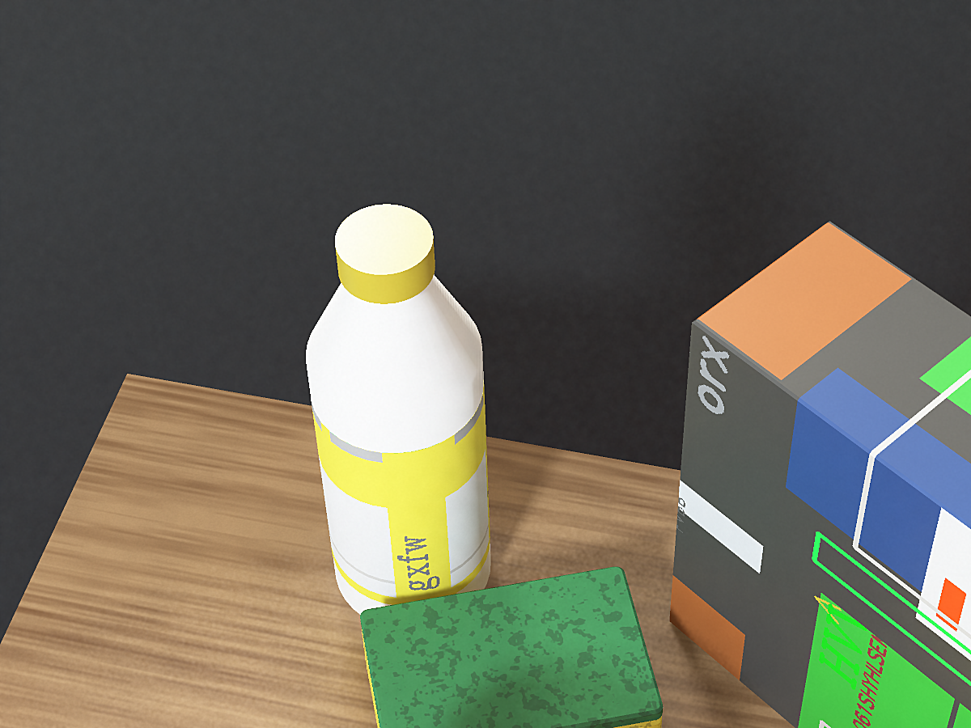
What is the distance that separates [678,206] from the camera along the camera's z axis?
3.569 feet

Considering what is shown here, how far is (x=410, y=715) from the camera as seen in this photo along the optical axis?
0.681 meters

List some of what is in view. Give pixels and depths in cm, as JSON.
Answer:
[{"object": "bottle", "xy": [399, 419], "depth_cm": 65.0}]

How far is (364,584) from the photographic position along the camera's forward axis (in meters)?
0.725

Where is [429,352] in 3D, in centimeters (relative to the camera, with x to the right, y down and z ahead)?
(-1.8, -0.4, 64.4)

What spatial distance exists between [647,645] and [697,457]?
0.334ft

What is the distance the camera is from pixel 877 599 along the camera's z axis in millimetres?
622

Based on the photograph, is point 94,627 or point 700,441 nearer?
point 700,441

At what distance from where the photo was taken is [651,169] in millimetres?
1062

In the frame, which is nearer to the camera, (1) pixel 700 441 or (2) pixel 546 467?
(1) pixel 700 441

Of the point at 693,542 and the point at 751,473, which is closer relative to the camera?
the point at 751,473

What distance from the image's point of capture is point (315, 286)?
1.070 meters

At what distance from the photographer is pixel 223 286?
105.5 cm

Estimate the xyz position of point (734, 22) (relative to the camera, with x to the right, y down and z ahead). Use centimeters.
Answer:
(12.0, -16.6, 100.0)

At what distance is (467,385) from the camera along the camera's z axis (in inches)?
25.88

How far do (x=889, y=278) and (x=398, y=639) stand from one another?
0.680 ft

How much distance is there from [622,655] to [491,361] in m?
0.465

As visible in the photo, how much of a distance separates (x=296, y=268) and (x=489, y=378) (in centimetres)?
15.2
